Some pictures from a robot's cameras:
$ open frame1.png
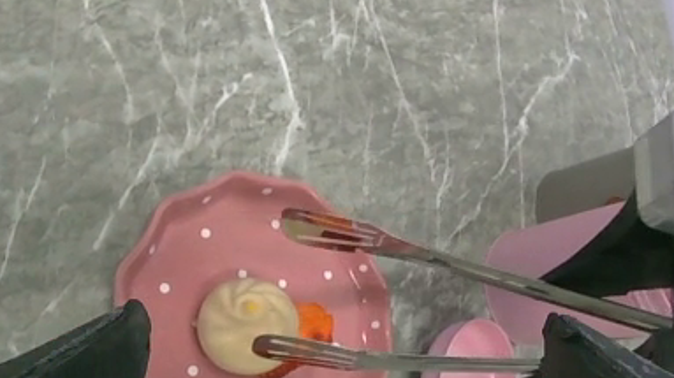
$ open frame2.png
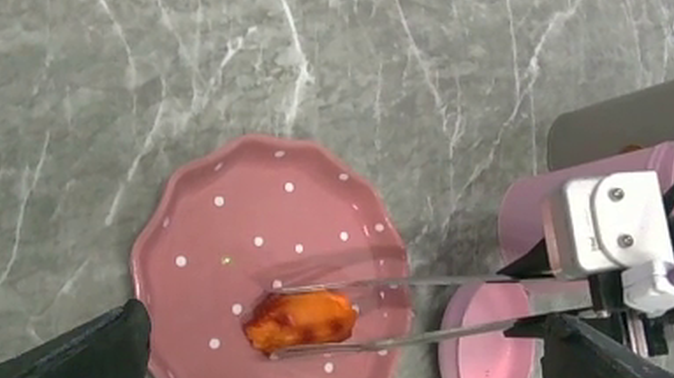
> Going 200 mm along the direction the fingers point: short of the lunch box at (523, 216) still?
yep
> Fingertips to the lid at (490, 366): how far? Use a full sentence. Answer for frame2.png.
The lid at (490, 366) lies roughly 424 mm from the fingertips.
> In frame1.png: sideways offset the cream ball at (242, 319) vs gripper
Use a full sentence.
The left/right displacement of the cream ball at (242, 319) relative to the tool tip is 68 mm left.
